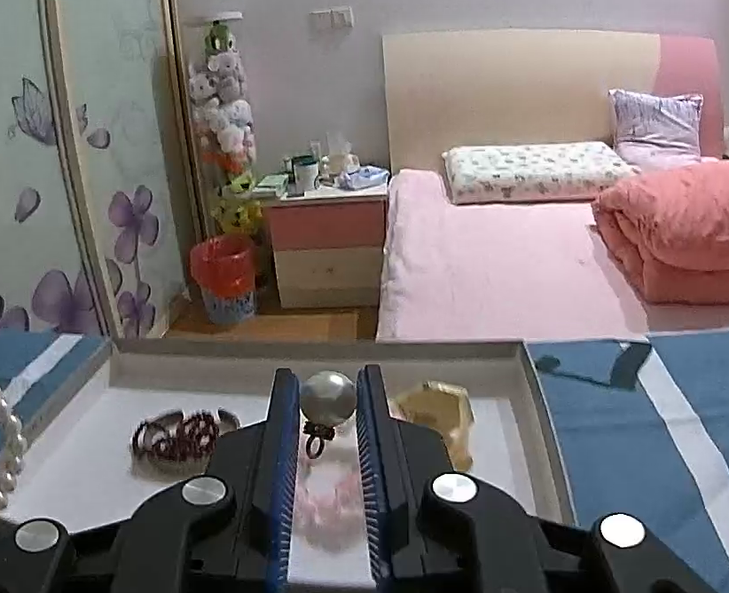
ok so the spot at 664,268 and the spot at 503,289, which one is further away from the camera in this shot The spot at 503,289
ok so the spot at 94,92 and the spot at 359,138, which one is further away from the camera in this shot The spot at 359,138
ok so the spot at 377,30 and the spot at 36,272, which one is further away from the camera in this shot The spot at 377,30
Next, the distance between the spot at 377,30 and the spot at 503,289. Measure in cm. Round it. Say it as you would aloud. One hundred thirty-five centimetres
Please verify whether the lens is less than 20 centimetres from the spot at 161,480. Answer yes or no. No
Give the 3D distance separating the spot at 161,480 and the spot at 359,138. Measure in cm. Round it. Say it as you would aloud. Two hundred six centimetres
